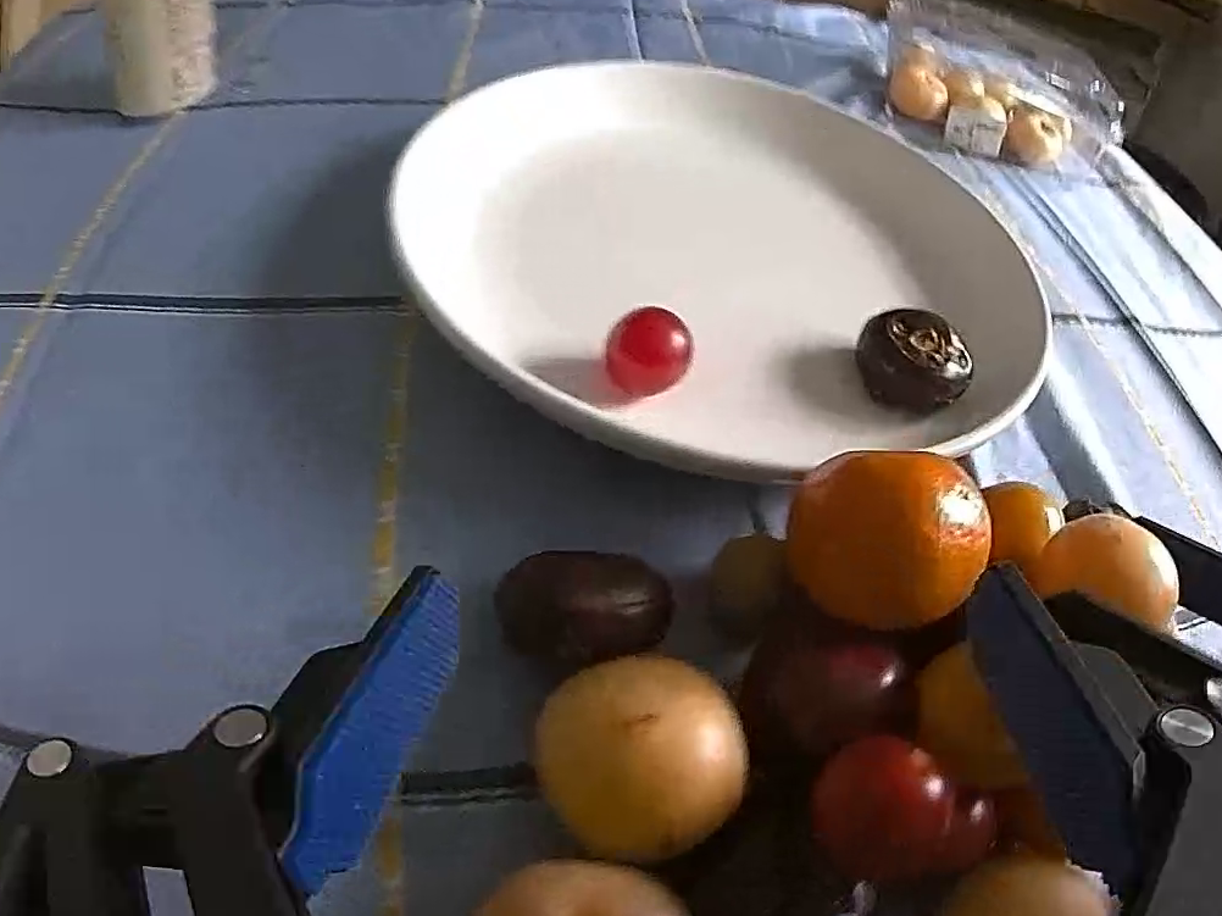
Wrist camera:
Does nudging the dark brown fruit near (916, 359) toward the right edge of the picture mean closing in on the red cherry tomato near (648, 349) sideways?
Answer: no
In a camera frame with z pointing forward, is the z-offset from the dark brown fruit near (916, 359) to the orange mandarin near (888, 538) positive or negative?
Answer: negative
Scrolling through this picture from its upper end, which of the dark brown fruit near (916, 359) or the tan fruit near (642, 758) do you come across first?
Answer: the dark brown fruit
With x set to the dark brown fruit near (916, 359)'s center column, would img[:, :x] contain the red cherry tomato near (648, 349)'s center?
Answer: yes
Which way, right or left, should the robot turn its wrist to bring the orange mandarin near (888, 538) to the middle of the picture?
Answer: right
